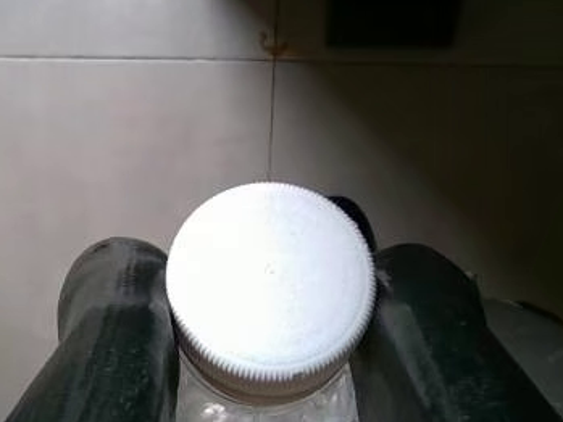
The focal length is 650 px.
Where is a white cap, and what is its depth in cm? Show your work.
Pixel: (268, 281)
Endpoints: (271, 184), (271, 400)
Span in the image = 400 - 184 = 216 px
True span ~ 3.0 cm
Distance from the camera = focal length * true span / span in the image = 650 * 3.0 / 216 = 9.0 cm
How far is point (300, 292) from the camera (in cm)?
8.3
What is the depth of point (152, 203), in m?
0.64
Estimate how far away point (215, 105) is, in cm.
62.2
